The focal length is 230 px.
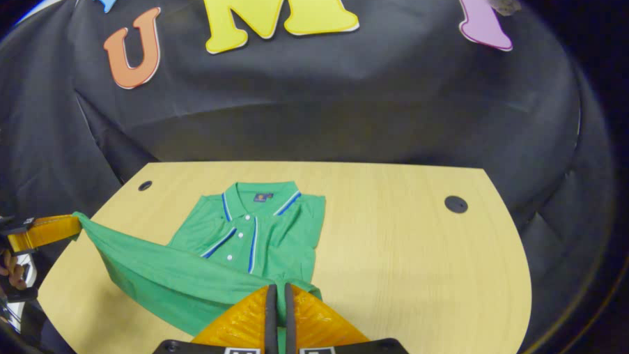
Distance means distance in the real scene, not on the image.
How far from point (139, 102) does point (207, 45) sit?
332 millimetres

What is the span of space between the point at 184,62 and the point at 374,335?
73.3 cm

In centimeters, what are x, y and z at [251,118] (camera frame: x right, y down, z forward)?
(-15.1, -16.5, 51.7)

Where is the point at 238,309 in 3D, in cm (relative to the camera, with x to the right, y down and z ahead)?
(-3.7, 8.0, 9.4)

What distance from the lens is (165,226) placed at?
0.41 meters

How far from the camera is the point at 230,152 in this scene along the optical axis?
0.60m

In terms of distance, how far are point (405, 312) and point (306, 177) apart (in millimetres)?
391

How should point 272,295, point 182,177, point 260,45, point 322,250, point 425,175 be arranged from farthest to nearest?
point 182,177, point 425,175, point 260,45, point 322,250, point 272,295

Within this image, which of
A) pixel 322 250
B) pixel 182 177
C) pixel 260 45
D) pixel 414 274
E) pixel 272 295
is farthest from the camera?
pixel 182 177

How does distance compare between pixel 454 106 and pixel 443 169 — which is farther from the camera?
pixel 443 169

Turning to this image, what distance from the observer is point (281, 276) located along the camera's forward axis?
302 millimetres

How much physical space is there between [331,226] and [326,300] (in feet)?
0.51

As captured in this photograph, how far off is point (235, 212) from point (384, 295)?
0.33m

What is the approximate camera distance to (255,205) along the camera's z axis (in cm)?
44.9

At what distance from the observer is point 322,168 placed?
55.3 cm

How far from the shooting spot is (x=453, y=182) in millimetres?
464

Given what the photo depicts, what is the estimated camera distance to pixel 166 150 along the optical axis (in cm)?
63.3

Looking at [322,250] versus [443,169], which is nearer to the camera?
[322,250]

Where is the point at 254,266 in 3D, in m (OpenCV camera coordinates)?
(-0.091, 0.160, 0.316)

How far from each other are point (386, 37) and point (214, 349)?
0.51 metres

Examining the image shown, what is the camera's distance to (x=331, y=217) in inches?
16.21

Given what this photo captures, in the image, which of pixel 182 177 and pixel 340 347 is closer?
pixel 340 347

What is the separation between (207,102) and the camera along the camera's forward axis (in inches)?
19.57
